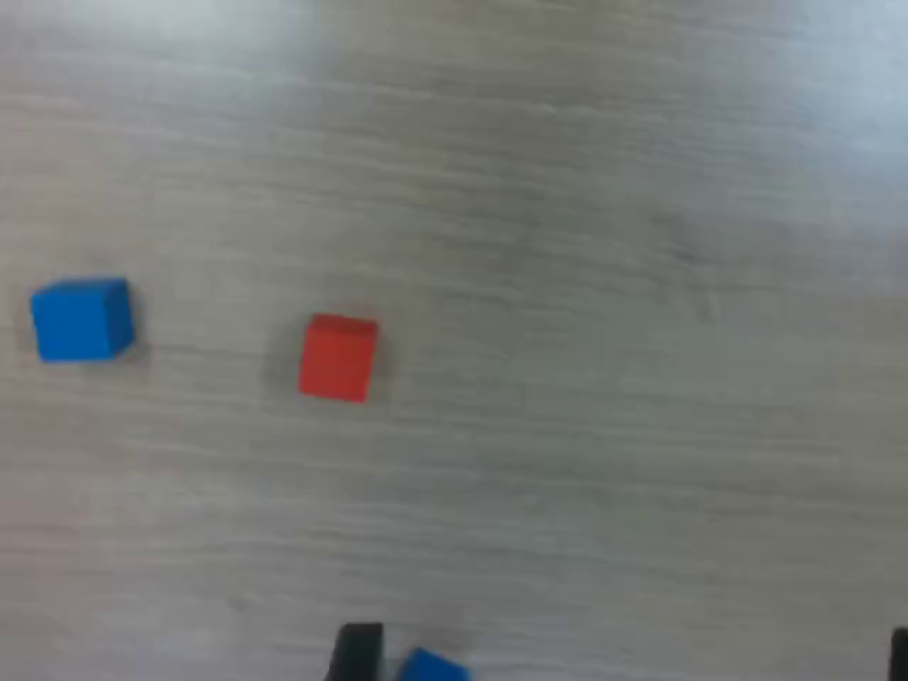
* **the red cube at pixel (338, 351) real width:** 24 mm
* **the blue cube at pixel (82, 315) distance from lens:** 304 mm
